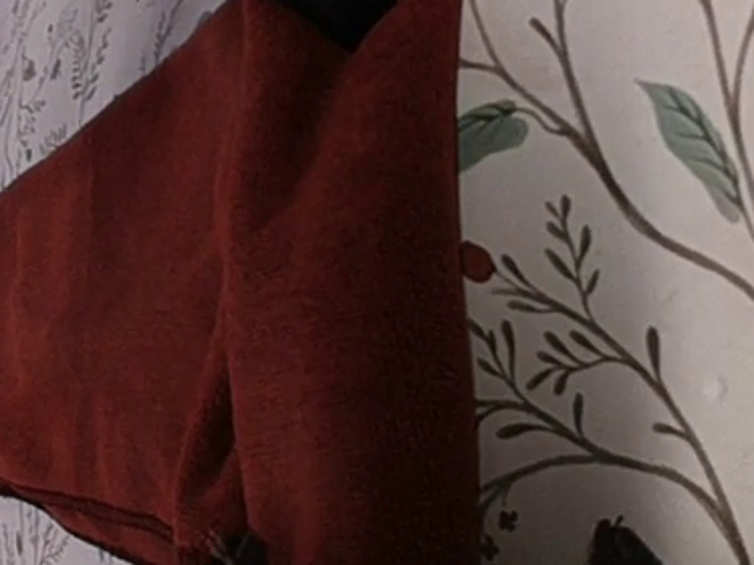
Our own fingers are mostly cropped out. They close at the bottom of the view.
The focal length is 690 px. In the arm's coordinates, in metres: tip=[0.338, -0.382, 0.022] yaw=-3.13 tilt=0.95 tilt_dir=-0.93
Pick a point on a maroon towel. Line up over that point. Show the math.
Maroon towel: pixel (321, 426)
Going straight down, the gripper lands at: (431, 562)
Error right in the image ≈ -0.013 m
Error up in the image ≈ 0.021 m
Image right, in the arm's axes = (cos(yaw), sin(yaw)) = (cos(-3.13), sin(-3.13)) = (-1.000, -0.012)
Image up, in the arm's axes = (-sin(yaw), cos(yaw)) = (0.012, -1.000)
Move = error right · image right + error up · image up = -0.013 · (-1.000, -0.012) + 0.021 · (0.012, -1.000) = (0.013, -0.021) m
Target = tip + move = (0.338, -0.382) + (0.013, -0.021) = (0.351, -0.403) m
Length of the move = √(0.013² + (-0.021)²) = 0.025 m
Lined up to begin with (within 0.02 m)? 0.025 ≥ 0.02, so no
